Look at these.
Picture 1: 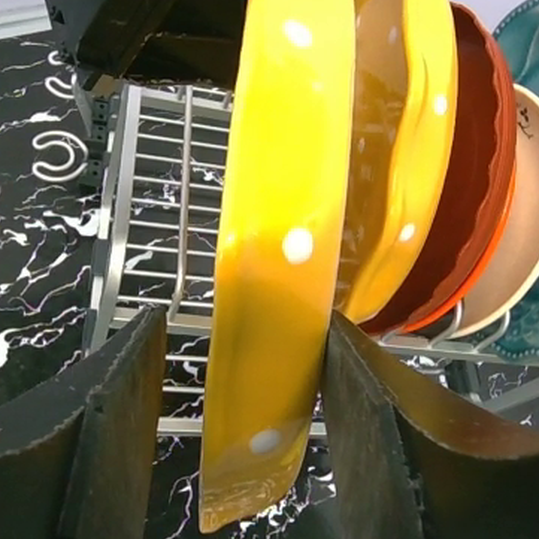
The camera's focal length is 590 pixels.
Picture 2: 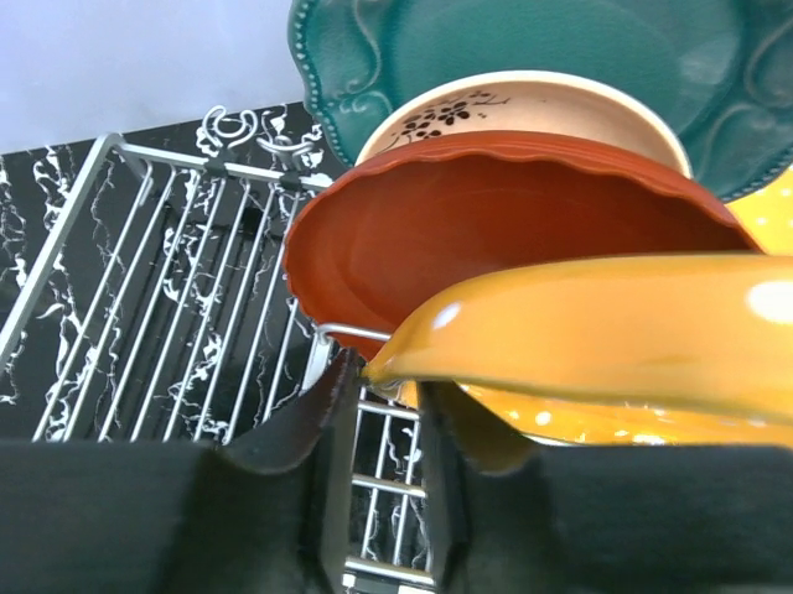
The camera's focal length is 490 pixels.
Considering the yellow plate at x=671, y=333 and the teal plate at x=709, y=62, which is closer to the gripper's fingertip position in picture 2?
the yellow plate
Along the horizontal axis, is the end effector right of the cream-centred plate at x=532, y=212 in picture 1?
no
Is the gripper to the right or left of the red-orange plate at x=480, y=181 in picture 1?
left
